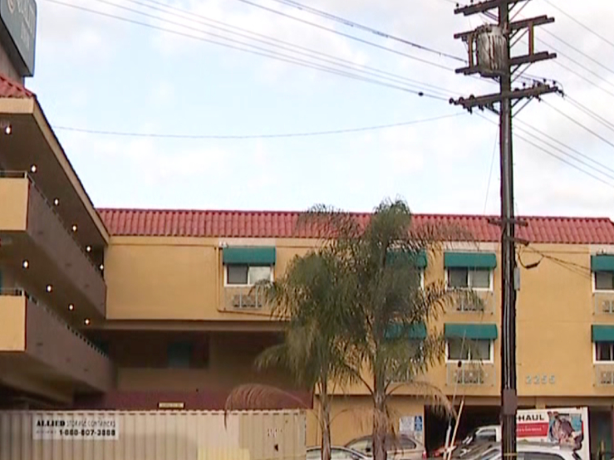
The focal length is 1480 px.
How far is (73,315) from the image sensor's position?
49937 millimetres

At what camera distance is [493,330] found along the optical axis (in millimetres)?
54335

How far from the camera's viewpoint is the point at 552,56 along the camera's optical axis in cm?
3408

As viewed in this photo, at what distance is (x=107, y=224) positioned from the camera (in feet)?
174

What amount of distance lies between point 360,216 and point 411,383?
15.4 m

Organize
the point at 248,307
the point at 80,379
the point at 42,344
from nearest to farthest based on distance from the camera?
1. the point at 42,344
2. the point at 80,379
3. the point at 248,307

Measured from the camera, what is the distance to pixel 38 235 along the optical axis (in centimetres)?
3498

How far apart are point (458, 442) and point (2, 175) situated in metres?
19.2

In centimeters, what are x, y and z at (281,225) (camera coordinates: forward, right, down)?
(5488, -93, -16)

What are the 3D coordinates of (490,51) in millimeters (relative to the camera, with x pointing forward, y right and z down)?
(34844, 4330, -4214)

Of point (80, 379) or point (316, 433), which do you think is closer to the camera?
point (80, 379)

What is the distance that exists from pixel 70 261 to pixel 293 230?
14.1 metres

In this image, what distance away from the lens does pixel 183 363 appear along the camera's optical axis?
54875 mm

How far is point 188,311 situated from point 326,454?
1541 cm

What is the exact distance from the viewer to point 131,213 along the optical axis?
179ft

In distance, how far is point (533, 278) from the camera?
184ft

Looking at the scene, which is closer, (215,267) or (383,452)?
(383,452)

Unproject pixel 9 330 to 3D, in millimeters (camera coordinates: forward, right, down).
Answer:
(33045, -6429, 2182)

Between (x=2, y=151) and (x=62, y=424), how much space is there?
7059 millimetres

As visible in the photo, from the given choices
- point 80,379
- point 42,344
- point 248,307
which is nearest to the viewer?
point 42,344

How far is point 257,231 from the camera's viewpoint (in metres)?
54.2

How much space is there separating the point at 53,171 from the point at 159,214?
15.4 meters
